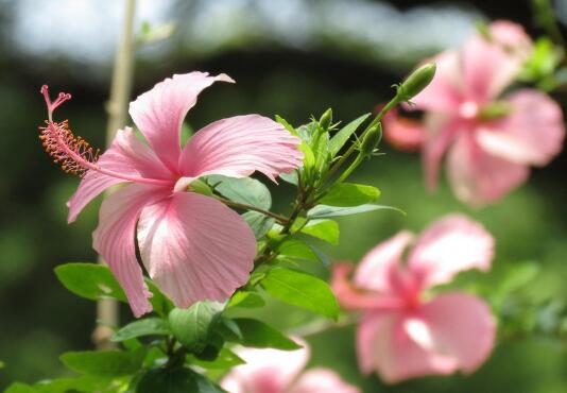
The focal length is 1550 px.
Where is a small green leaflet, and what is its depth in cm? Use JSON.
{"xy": [346, 210], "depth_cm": 78.8}
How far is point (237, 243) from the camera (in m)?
0.723
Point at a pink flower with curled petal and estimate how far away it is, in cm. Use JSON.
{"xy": [161, 198], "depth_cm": 77.7}
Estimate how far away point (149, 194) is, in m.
0.781
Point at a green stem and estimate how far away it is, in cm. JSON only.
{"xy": [362, 137], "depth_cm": 76.9}
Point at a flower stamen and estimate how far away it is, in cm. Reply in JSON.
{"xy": [76, 147], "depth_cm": 80.0}
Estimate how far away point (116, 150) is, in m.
0.793
